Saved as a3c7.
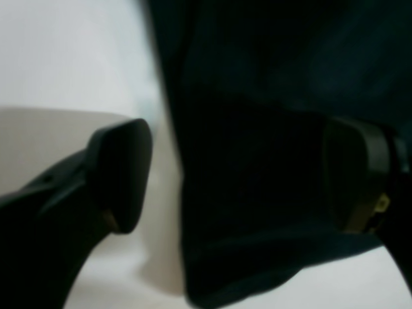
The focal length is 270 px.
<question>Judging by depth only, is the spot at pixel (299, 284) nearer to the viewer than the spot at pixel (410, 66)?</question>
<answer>no</answer>
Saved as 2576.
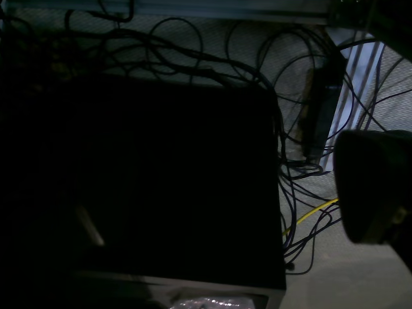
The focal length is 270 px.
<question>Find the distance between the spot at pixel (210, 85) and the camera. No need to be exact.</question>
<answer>65 cm</answer>
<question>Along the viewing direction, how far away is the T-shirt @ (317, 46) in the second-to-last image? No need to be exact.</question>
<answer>10 cm</answer>
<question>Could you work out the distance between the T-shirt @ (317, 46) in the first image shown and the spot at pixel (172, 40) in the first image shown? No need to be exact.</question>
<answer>6 cm</answer>
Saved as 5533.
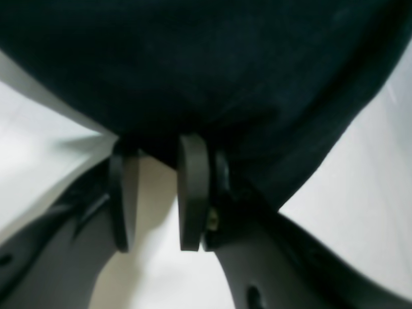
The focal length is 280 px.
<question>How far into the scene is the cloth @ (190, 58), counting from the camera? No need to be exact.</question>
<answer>11 cm</answer>
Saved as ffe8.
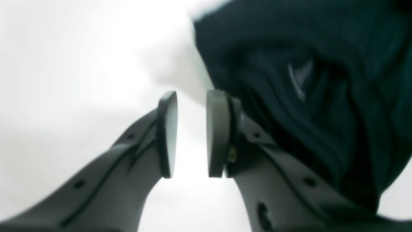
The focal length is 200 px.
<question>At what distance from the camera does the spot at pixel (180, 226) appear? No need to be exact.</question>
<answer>21 cm</answer>
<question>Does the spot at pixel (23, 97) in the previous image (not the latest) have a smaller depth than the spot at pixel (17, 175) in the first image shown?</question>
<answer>yes</answer>
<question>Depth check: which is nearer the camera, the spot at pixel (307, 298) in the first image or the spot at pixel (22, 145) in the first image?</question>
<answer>the spot at pixel (22, 145) in the first image</answer>
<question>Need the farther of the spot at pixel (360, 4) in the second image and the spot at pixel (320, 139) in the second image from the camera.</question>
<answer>the spot at pixel (320, 139) in the second image</answer>
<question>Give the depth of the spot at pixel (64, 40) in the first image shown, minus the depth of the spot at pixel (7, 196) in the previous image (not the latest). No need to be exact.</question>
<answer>2 cm</answer>
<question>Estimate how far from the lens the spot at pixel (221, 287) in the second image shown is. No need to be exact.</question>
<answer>28 cm</answer>
